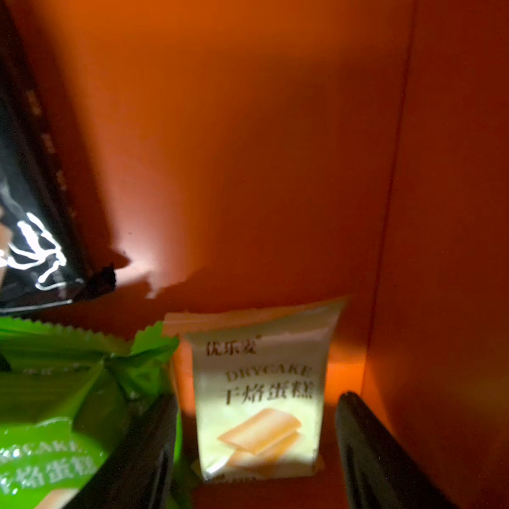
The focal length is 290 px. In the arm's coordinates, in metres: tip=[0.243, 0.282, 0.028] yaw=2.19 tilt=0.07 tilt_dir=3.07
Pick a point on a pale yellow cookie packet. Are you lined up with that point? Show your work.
Pale yellow cookie packet: pixel (258, 378)
Where the gripper would land: (254, 409)
Gap right in the image ≈ 0.001 m
Gap up in the image ≈ 0.012 m
Image right, in the arm's axes = (cos(yaw), sin(yaw)) = (cos(2.19), sin(2.19)) = (-0.580, 0.814)
Image up, in the arm's axes = (-sin(yaw), cos(yaw)) = (-0.814, -0.580)
Move = gap right · image right + gap up · image up = 0.001 · (-0.580, 0.814) + 0.012 · (-0.814, -0.580) = (-0.010, -0.006) m
New position = tip + move = (0.243, 0.282) + (-0.010, -0.006) = (0.233, 0.276) m
Distance to move = √((-0.010)² + (-0.006)²) = 0.012 m
Lined up (within 0.02 m)? 0.012 < 0.02, so yes
